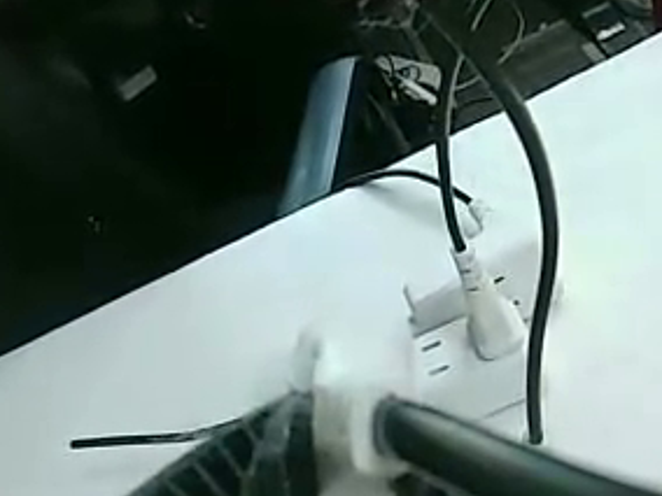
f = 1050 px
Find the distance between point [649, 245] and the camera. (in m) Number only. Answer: 0.359
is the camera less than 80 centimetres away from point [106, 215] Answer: yes
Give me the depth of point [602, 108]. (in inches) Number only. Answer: 16.7
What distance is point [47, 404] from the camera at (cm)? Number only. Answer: 45.1
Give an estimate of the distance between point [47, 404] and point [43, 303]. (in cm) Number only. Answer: 13.2
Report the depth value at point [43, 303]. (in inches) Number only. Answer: 22.6
